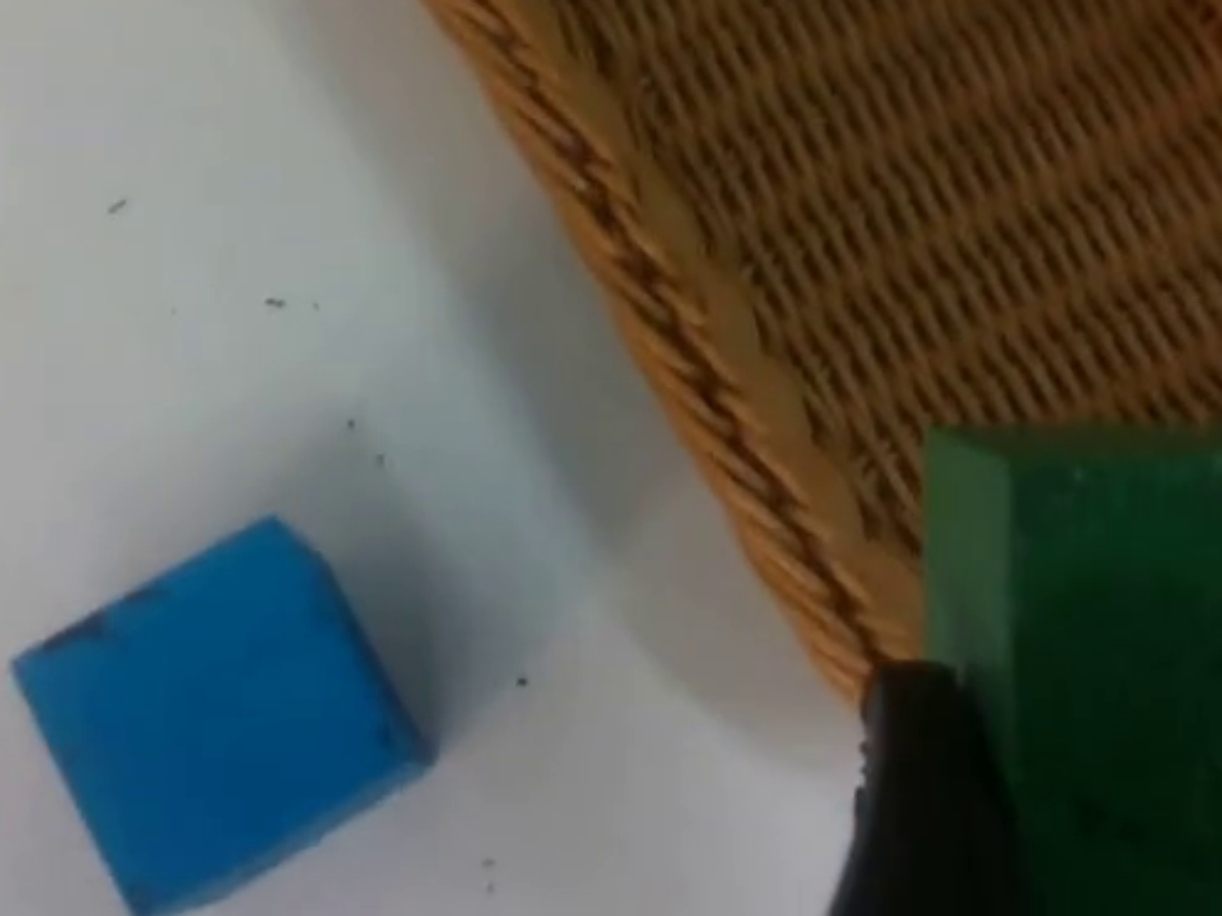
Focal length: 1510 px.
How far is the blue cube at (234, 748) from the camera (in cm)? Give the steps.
Physical size ~ 5.2 cm
Edge pixels: (143, 587), (293, 850)
Apparent size = sqrt((293 - 143)**2 + (850 - 587)**2) = 303 px
Depth = focal length * physical size / apparent size = 1510 * 5.2 / 303 = 25.9 cm
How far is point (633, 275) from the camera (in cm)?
26.7
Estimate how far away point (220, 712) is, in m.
0.257
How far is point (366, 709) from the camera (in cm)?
25.8
